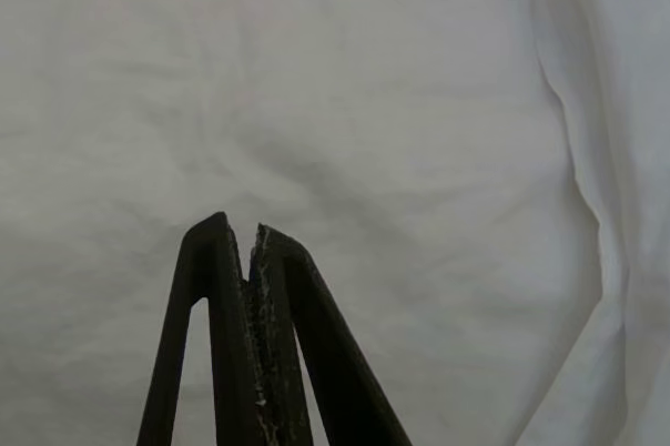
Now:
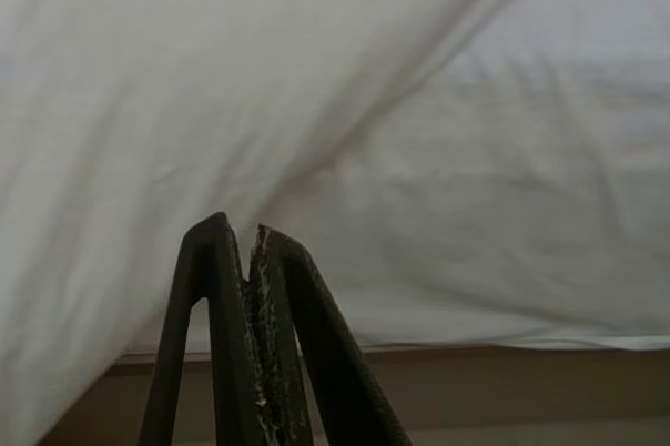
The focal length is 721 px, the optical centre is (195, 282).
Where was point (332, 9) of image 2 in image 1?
out of view
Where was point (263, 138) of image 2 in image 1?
out of view
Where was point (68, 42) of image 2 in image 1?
out of view
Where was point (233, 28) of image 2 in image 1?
out of view
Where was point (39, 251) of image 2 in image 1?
out of view
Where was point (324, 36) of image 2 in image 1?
out of view
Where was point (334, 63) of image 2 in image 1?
out of view
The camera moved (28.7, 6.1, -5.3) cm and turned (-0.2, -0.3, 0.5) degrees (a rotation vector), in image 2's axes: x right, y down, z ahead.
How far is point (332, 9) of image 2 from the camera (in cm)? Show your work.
Match in image 1: out of view, so can't triangulate
Depth: about 34.6 cm
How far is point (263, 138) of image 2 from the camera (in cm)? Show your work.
Match in image 1: out of view, so can't triangulate
Depth: about 35.4 cm
